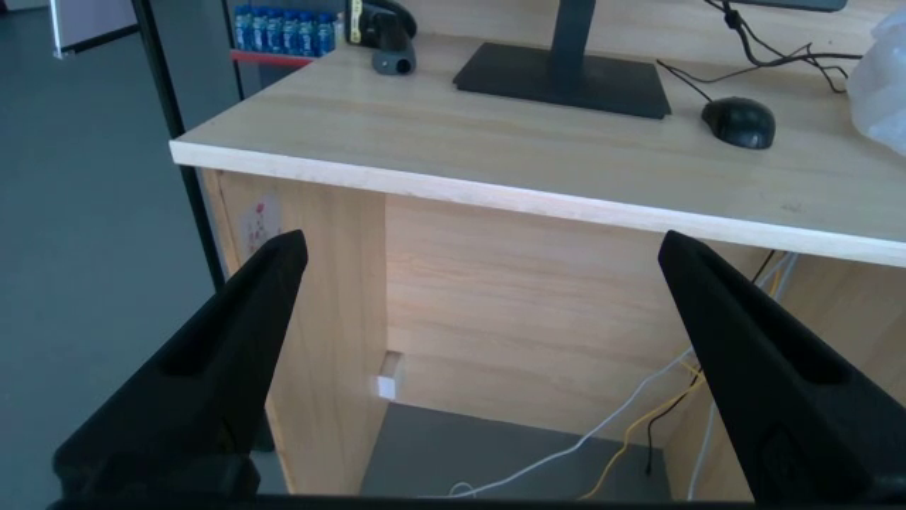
**If sunlight bounced off a mirror at the bottle at (306, 26) and landed on the mouse at (738, 118), which way in the frame would the reflected light travel, right or left?
(A) right (B) left**
A

**If a visual-servo error is the bottle at (306, 26)'s pixel position minus the mouse at (738, 118)'s, does the x part of that error point left or right?
(A) left (B) right**
A

